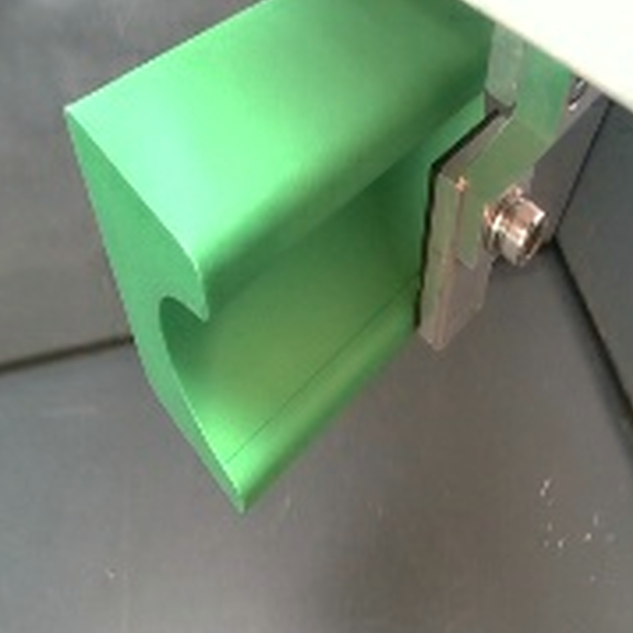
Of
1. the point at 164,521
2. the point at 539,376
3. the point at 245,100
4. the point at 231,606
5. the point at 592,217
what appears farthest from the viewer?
the point at 592,217

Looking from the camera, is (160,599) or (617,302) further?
(617,302)

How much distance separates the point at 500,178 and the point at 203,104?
61 millimetres

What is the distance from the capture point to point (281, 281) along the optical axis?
0.134 m

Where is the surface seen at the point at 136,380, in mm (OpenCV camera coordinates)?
(-97, 26, 305)

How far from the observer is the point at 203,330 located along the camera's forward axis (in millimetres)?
125

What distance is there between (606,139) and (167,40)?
0.804ft

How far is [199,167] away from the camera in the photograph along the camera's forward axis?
91mm

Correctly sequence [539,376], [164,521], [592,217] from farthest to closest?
[592,217], [539,376], [164,521]

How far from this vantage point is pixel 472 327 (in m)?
0.304

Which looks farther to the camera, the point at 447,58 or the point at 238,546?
the point at 238,546

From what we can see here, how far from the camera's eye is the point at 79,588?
249 millimetres

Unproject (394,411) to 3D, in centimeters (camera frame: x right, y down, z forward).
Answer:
(4.0, 3.7, 28.1)

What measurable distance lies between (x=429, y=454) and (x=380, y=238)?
0.147 metres

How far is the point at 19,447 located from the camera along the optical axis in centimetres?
29.0

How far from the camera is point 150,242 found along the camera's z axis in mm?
94

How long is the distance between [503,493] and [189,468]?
0.153 meters

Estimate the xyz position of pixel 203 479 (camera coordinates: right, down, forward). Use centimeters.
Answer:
(-5.5, 6.0, 27.2)

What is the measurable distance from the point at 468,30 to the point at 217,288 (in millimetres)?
66

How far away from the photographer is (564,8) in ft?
0.233

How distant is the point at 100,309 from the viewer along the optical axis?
0.308 meters

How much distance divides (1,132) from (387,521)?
0.244 m

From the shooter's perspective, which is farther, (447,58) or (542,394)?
(542,394)
